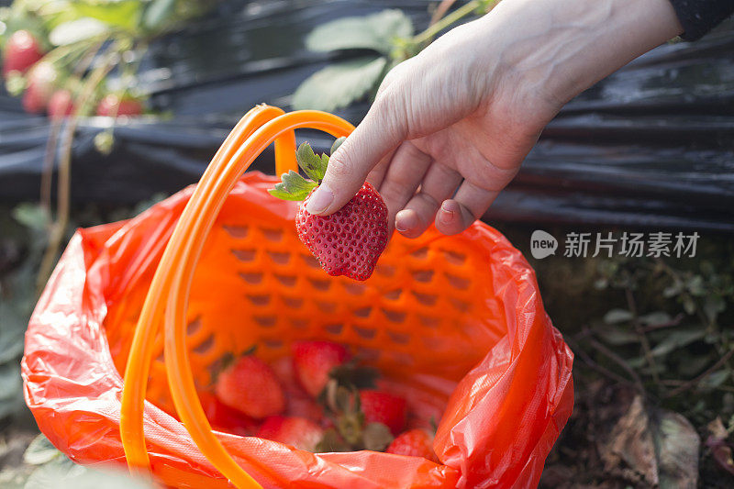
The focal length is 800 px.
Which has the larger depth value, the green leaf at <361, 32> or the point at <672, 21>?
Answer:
the green leaf at <361, 32>
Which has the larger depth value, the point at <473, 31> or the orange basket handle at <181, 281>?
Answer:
the point at <473, 31>
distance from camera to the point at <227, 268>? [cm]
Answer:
52.3cm
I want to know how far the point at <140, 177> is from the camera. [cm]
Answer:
61.0cm
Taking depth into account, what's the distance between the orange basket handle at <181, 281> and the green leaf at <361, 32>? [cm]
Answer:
30.4cm
